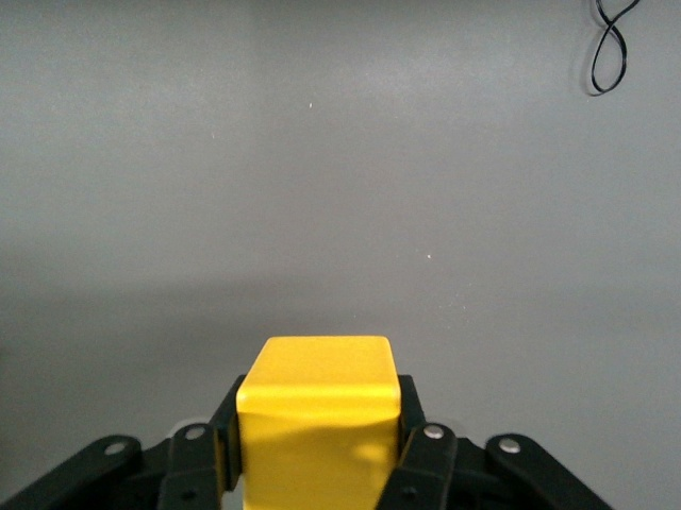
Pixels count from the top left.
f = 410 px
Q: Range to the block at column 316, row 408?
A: 120 millimeters.
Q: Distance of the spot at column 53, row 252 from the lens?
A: 525 millimeters.
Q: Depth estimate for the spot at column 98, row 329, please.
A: 550 millimeters.
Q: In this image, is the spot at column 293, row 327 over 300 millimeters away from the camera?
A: Yes.
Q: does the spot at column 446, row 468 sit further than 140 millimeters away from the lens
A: No.
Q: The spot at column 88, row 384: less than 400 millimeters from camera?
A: No.
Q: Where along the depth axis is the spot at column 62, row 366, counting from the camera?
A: 563 millimeters.
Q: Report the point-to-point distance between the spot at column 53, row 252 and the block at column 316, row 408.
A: 547 millimeters.
